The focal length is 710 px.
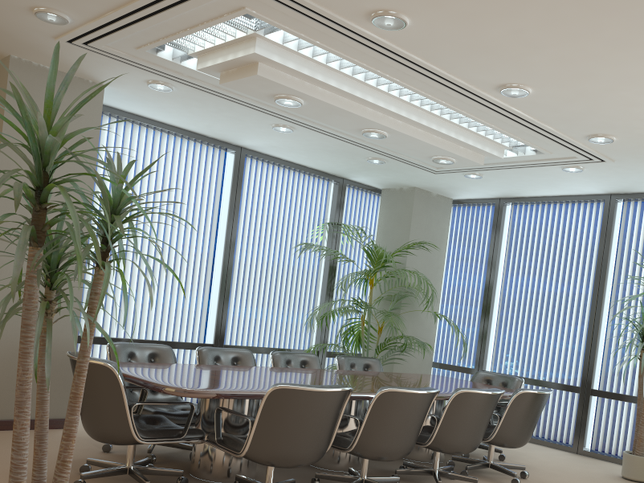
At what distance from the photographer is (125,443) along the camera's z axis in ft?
14.3

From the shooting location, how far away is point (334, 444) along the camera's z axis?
4.87 metres

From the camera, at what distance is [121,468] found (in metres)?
4.58

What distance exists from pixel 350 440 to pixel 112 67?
3.53 metres

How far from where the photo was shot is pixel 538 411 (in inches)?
235

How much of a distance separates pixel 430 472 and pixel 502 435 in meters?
0.75

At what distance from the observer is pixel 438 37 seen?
176 inches

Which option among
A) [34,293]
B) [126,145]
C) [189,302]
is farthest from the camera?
[189,302]

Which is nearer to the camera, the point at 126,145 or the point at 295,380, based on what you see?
the point at 295,380

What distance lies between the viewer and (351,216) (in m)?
9.59

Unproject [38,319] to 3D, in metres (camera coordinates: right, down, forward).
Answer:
(-0.91, 0.25, 2.30)

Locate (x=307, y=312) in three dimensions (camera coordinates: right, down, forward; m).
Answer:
(-0.19, 0.91, 9.16)

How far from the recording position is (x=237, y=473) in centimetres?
497

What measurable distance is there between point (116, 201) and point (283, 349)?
638 centimetres

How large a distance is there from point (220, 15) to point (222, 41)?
475mm

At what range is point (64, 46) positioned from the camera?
5612mm

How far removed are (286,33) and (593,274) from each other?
5097mm

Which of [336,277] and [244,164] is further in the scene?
[336,277]

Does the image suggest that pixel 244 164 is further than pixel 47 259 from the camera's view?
Yes

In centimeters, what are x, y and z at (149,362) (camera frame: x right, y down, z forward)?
(-134, 94, 549)

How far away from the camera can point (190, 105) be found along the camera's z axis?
681 centimetres

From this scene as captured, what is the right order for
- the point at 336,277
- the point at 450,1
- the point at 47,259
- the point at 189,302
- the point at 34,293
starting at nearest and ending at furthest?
the point at 34,293
the point at 47,259
the point at 450,1
the point at 189,302
the point at 336,277

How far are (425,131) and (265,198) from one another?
2.91m
